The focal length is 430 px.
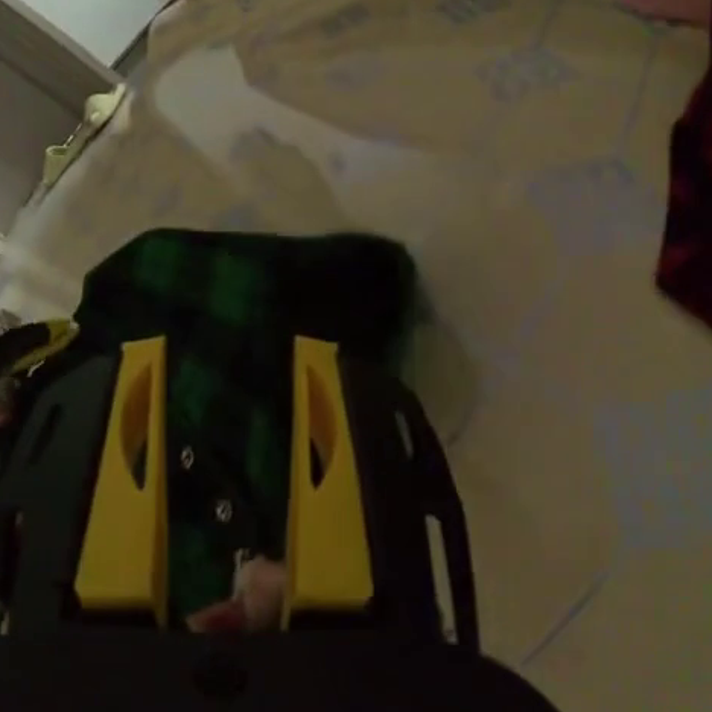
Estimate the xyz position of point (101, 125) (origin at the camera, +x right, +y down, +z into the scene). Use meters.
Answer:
(-0.872, -0.851, 1.221)

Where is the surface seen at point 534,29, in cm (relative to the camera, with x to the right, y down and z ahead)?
(20.1, -31.4, 34.9)

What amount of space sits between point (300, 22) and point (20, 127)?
1.880 metres

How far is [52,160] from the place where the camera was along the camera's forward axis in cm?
127.4

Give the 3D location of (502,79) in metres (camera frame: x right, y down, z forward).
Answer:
(0.150, -0.247, 0.348)

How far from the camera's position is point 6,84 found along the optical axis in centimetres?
135.2

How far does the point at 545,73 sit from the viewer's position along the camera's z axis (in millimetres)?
325

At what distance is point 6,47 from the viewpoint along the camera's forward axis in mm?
1244

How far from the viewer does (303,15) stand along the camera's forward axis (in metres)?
0.609

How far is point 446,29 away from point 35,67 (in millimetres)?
2130

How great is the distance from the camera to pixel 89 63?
1.380 metres

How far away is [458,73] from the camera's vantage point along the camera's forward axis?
380 millimetres

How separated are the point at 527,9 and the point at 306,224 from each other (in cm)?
34.4

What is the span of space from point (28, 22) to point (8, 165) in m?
0.750

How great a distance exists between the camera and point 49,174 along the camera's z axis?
51.35 inches

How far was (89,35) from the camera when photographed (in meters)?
1.358
